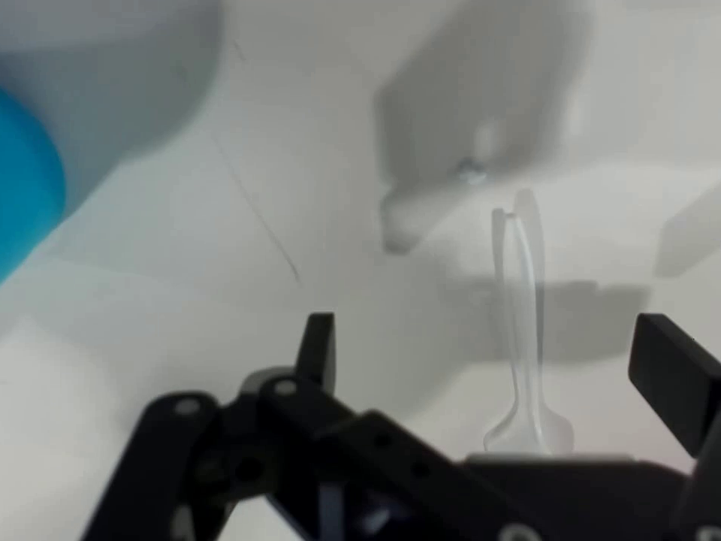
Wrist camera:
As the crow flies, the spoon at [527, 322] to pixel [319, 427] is 12.1 centimeters.
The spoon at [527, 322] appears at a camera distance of 19.8 centimeters.
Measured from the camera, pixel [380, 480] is 8.2 centimeters away.
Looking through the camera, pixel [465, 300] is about 19.6 centimeters away.
